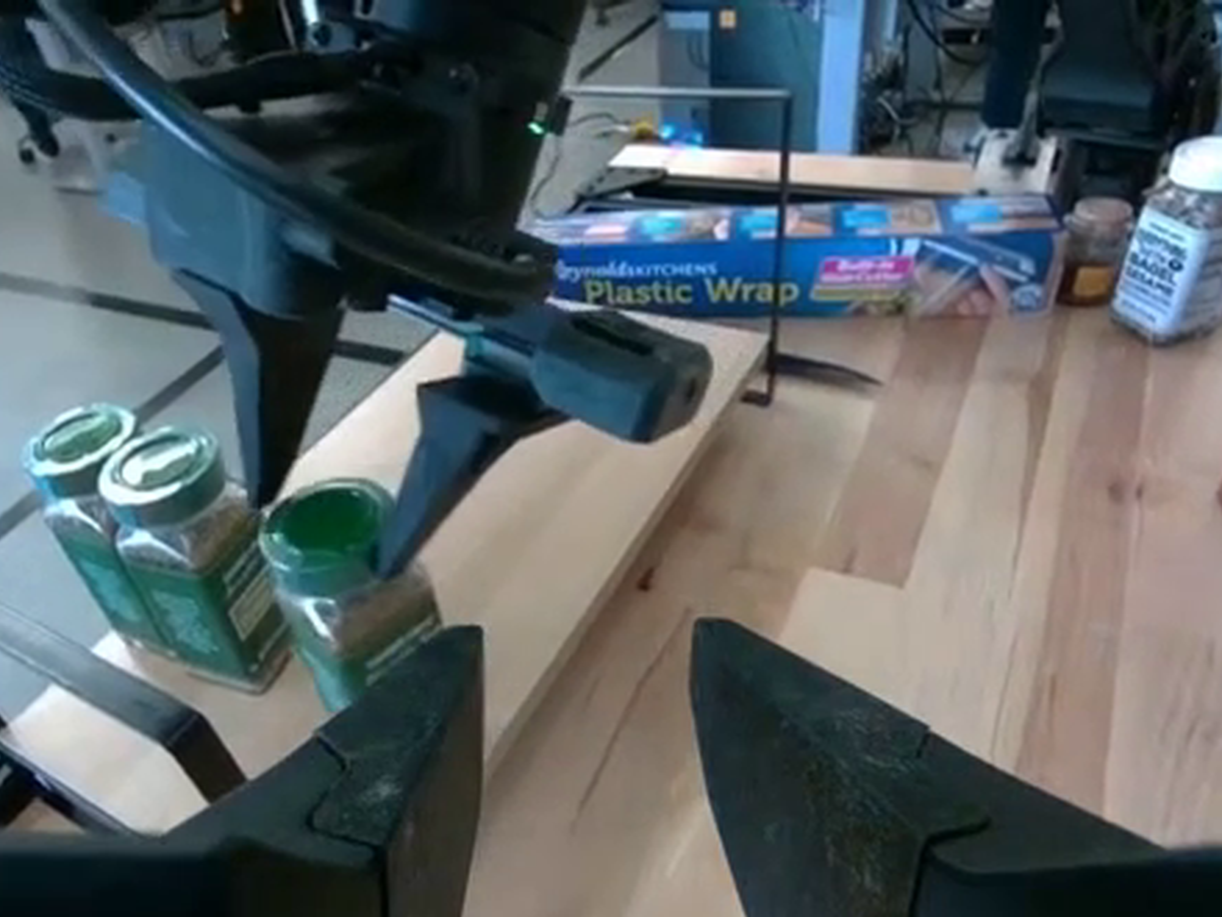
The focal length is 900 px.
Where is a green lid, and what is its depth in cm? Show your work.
Location: (320, 529)
Endpoints: (308, 592), (336, 482)
Size in pixels = √((336 - 308)² + (592 - 482)²) = 114 px
Actual size ≈ 3.8 cm
Depth = focal length · actual size / size in pixels = 900 · 3.8 / 114 = 30.0 cm
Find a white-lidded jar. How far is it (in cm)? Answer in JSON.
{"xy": [1203, 212], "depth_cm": 47.8}
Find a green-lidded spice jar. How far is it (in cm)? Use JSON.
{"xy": [68, 454], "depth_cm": 33.9}
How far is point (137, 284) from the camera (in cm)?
290.6
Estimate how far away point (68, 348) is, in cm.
264.1
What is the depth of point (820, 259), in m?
0.586
